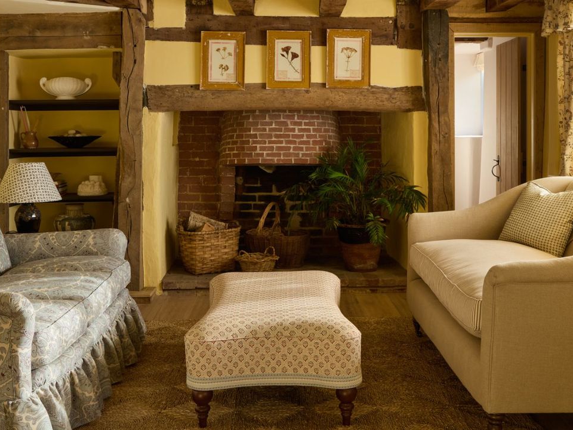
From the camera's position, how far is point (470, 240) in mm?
3574

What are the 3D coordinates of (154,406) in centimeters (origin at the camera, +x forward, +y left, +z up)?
(283, 56, -81)

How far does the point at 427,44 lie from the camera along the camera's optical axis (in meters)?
4.79

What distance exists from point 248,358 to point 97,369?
0.78 metres

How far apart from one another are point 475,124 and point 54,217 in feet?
15.4

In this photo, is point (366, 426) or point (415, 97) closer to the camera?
point (366, 426)

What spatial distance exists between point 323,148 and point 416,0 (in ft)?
4.28

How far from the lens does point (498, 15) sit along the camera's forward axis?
4931mm

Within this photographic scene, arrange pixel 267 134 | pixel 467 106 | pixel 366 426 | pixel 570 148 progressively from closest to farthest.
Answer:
pixel 366 426
pixel 570 148
pixel 267 134
pixel 467 106

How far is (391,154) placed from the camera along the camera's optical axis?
18.4ft

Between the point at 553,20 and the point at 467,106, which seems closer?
the point at 553,20

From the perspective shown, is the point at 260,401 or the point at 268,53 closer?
the point at 260,401

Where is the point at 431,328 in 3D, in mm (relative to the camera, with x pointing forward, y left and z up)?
(3185, -689, -539)

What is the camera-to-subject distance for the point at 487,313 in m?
2.36

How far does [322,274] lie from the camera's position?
3.51 metres

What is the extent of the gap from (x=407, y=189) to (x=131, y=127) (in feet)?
6.60

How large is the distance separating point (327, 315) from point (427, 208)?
2555mm

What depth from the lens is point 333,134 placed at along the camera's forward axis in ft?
17.7

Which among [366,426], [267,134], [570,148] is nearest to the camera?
[366,426]

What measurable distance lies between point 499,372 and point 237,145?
3352 mm

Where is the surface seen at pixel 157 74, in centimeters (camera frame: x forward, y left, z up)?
(474, 92, 100)

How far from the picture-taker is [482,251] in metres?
3.20

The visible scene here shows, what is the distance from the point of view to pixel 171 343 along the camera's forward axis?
3690 millimetres
